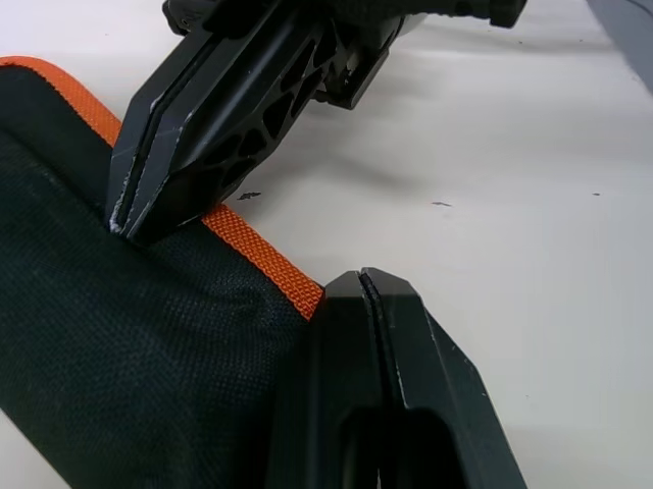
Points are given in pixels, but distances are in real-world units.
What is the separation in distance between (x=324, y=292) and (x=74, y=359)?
0.163 feet

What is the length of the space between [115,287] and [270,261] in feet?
0.113

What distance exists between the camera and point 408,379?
59 millimetres

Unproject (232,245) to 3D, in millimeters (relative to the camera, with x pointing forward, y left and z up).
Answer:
(100, 23, -1)

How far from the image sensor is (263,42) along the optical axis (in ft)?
0.317

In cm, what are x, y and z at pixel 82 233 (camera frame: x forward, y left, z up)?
(9.2, 5.6, 0.2)

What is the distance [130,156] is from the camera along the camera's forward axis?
0.304 ft

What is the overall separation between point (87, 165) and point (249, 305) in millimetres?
61

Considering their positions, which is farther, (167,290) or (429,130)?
(429,130)

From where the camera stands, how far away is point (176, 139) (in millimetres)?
87

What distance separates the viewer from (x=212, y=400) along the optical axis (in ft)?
0.233

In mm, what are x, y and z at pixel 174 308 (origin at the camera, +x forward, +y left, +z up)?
(83, 31, -14)

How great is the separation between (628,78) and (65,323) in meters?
0.246

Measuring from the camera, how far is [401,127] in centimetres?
15.6

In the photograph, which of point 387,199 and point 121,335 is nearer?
point 121,335

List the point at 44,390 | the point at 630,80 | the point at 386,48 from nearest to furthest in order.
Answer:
1. the point at 44,390
2. the point at 386,48
3. the point at 630,80

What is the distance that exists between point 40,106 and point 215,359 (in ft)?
0.329

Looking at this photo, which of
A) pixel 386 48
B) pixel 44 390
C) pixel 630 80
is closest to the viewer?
pixel 44 390

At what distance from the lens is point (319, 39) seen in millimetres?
104

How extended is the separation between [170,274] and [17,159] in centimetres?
5.6

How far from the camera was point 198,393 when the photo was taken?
0.071 m

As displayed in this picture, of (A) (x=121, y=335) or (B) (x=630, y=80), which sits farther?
(B) (x=630, y=80)

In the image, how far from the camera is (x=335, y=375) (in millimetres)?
60
